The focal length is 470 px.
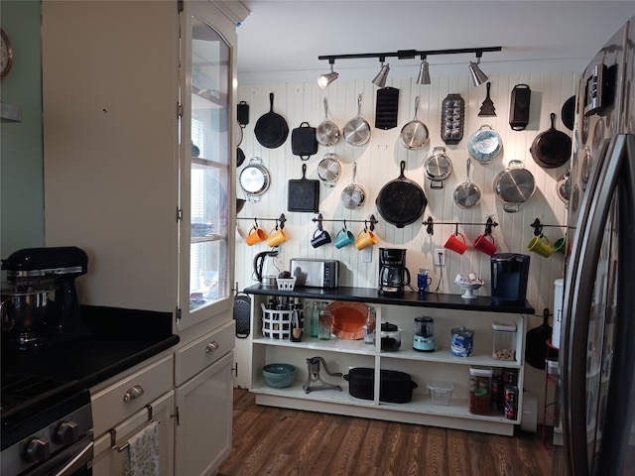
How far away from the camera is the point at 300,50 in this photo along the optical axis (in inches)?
116

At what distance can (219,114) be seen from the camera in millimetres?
2260

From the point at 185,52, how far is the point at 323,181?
1735 mm

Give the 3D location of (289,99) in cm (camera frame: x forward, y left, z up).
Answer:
(351, 21, 104)

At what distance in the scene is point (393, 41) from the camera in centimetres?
276

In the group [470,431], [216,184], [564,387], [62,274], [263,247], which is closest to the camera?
[564,387]

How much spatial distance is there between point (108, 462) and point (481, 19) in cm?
257

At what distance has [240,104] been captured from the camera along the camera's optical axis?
357 centimetres

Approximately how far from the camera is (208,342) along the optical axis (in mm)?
2141

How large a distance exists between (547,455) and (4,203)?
3072 mm

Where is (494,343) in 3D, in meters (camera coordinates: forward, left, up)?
(3.13, -1.19, -0.71)

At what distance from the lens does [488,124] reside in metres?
3.19

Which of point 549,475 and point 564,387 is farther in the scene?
point 549,475

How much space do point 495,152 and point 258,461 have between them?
8.02 ft

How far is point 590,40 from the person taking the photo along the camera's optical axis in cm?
265

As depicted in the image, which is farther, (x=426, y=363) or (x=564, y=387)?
(x=426, y=363)

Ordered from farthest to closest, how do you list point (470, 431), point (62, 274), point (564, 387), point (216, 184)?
point (470, 431) → point (216, 184) → point (62, 274) → point (564, 387)

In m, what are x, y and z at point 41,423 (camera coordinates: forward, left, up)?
(1.19, 0.70, -0.47)

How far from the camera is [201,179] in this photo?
2.12m

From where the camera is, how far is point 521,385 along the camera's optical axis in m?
2.88

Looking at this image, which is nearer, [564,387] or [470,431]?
[564,387]

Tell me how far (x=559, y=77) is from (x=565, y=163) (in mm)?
568

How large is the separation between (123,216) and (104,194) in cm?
12
